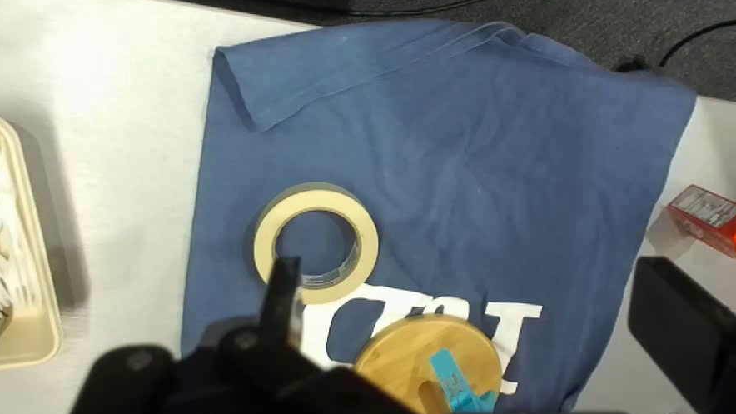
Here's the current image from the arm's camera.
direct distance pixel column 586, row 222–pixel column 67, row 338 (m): 0.522
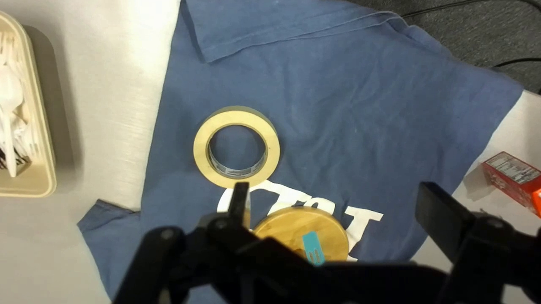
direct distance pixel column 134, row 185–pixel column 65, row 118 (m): 0.129
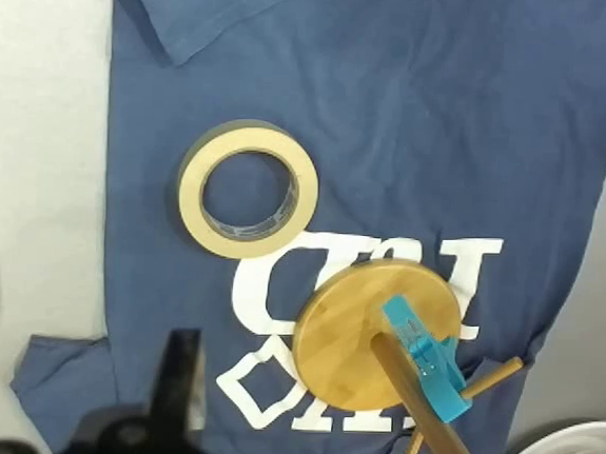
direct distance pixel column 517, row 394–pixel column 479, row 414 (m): 0.043
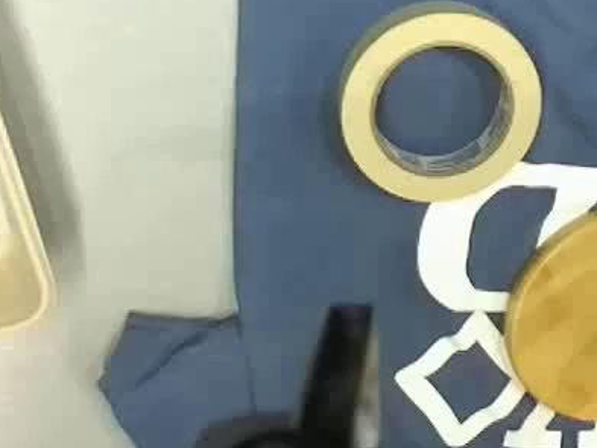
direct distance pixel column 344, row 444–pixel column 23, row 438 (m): 0.655
